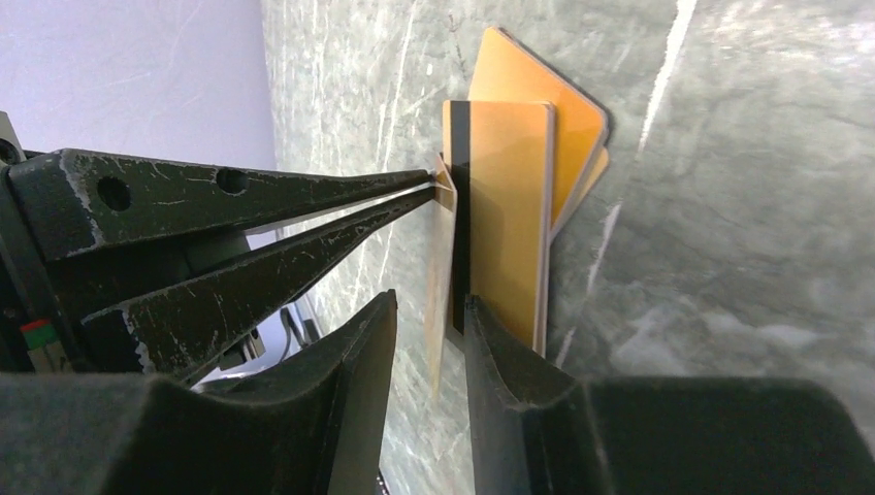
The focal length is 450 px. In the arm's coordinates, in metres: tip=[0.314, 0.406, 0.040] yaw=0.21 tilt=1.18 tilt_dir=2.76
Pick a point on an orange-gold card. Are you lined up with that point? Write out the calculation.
Orange-gold card: at (515, 77)
Where the gripper would land if lowered straight down: (493, 287)
Gap right in the image ≈ 0.014 m
Gap up in the image ≈ 0.070 m
Image right, in the arm's axes = (cos(yaw), sin(yaw)) = (cos(0.21), sin(0.21)) = (0.978, 0.208)
Image up, in the arm's axes = (-sin(yaw), cos(yaw)) = (-0.208, 0.978)
Move = gap right · image right + gap up · image up = 0.014 · (0.978, 0.208) + 0.070 · (-0.208, 0.978) = (-0.001, 0.071) m
Target = tip + move = (0.314, 0.406) + (-0.001, 0.071) = (0.313, 0.477) m
Length of the move = √((-0.001)² + 0.071²) = 0.071 m
Lined up (within 0.02 m)? 0.071 ≥ 0.02, so no
